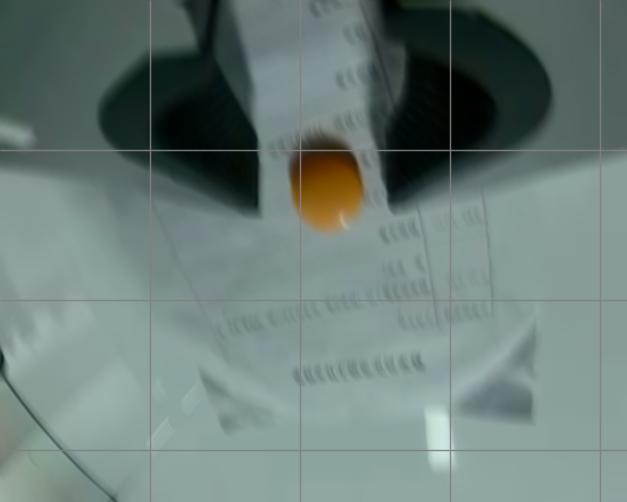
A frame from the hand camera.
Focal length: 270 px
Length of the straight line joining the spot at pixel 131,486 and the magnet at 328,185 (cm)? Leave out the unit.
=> 62.7
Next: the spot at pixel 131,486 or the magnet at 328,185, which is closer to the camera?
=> magnet at 328,185
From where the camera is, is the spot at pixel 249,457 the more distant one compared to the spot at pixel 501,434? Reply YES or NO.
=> YES
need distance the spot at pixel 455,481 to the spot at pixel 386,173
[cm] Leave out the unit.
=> 22.1
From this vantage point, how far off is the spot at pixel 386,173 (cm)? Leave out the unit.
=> 11.5
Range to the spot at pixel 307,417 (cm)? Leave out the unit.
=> 16.1
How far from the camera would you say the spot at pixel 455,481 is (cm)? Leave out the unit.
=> 14.5
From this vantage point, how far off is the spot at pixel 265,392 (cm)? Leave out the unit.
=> 16.4
